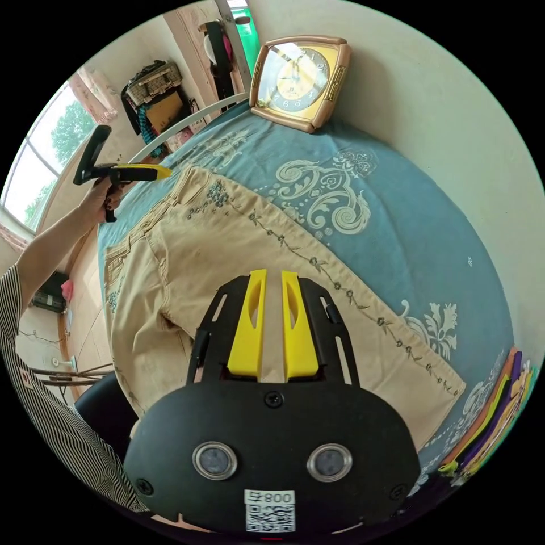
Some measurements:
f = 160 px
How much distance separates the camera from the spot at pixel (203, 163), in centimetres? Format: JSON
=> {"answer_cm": 34}
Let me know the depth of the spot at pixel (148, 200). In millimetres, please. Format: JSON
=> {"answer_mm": 345}
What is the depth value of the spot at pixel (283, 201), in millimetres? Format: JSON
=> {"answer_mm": 266}
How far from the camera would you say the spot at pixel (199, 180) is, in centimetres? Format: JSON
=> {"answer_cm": 28}
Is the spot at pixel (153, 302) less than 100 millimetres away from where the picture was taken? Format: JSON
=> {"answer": false}
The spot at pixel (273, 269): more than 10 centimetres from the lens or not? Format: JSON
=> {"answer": true}
